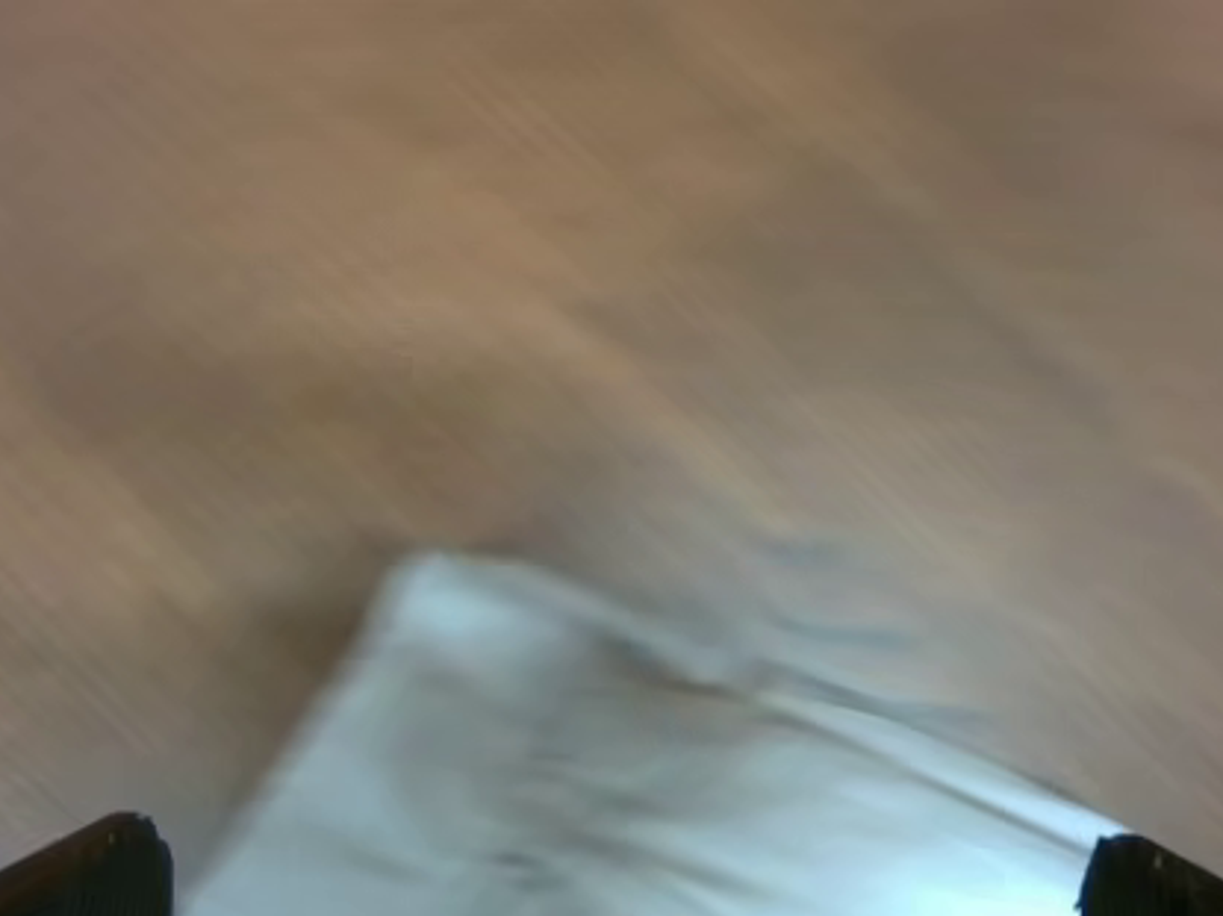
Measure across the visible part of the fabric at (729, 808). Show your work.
Physical size ≈ 21.8 cm
Edge pixels: (251, 808), (1077, 808)
Size in pixels = 1077 − 251 = 826 px
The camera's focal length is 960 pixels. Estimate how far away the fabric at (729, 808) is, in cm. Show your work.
Distance from the camera = focal length × physical size ÷ size in pixels = 960 × 21.8 ÷ 826 = 25.3 cm
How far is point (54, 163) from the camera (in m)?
0.25
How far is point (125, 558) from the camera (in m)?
0.24
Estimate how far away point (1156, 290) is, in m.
0.29
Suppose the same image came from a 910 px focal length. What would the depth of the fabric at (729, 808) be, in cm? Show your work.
Distance from the camera = focal length × physical size ÷ size in pixels = 910 × 21.8 ÷ 826 = 24.0 cm
